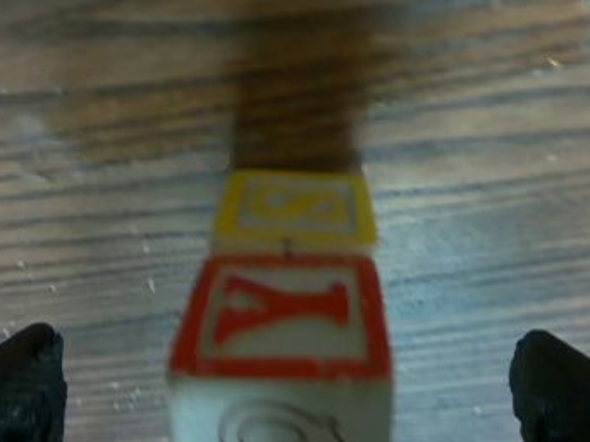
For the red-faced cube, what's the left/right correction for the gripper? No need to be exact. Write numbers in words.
Left two millimetres.

